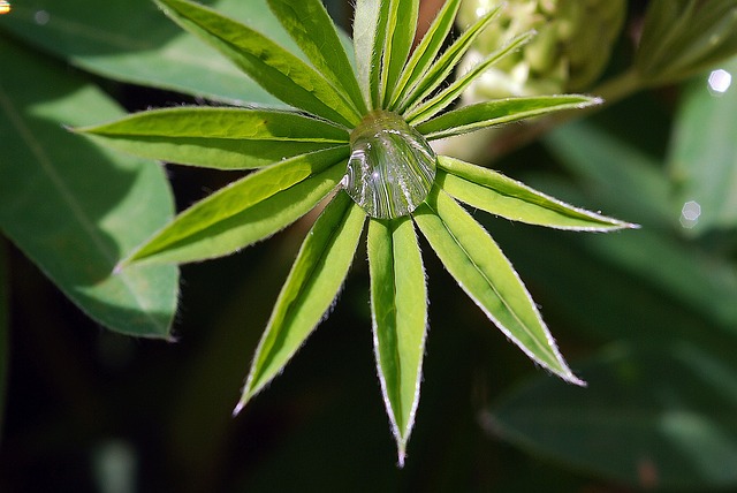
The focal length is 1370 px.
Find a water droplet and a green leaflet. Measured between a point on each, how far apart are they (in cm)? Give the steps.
Water droplet: at (388, 166), depth: about 10.2 cm
Green leaflet: at (217, 135), depth: about 9.9 cm
Difference in the image plane: about 1.3 cm
Depth difference = 10.2 - 9.9 = 0.3 cm
Total distance = sqrt(difference in the image plane^2 + depth difference^2) = sqrt(1.3^2 + 0.3^2) = 1.3 cm
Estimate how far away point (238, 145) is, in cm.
10.1
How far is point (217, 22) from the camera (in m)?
0.10
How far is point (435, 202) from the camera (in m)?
0.10
